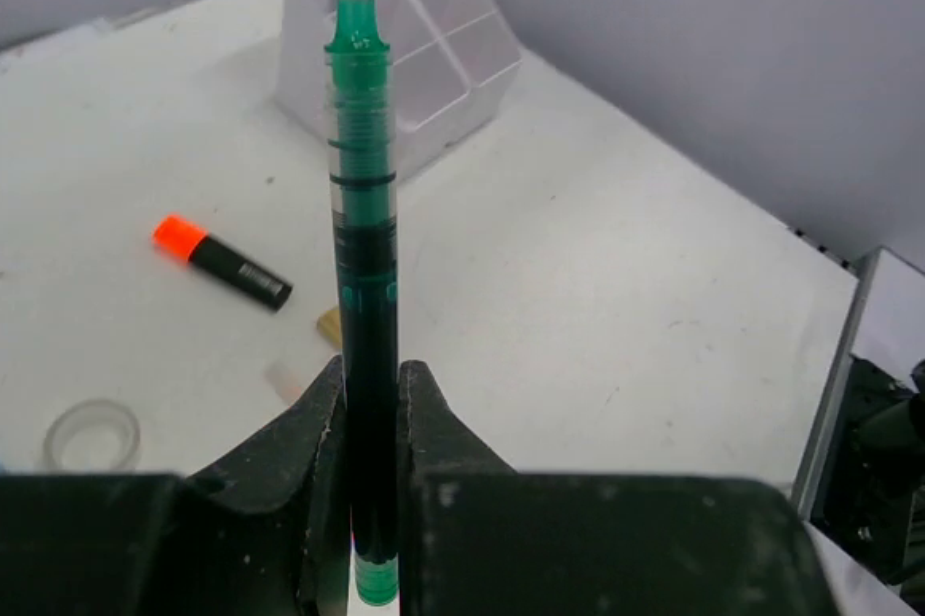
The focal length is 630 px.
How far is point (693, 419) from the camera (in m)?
0.503
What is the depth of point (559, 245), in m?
0.571
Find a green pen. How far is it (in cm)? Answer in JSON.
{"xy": [360, 115], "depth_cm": 8.5}
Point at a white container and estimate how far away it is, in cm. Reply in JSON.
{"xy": [456, 54], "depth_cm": 58.5}
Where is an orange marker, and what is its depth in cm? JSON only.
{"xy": [177, 234], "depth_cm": 45.1}
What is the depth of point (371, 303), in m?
0.098
